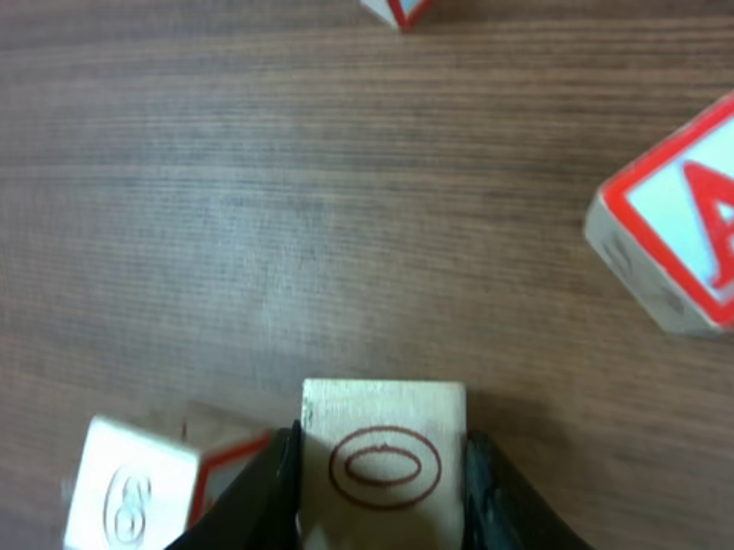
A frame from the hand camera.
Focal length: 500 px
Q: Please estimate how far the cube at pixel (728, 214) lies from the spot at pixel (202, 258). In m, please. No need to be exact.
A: 0.13 m
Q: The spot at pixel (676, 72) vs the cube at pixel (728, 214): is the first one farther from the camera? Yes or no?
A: yes
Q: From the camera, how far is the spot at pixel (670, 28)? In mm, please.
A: 112 mm
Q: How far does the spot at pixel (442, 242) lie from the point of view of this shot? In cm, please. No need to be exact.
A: 12 cm
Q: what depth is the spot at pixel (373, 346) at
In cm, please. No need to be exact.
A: 13 cm
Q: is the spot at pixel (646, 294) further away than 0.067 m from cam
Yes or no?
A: yes
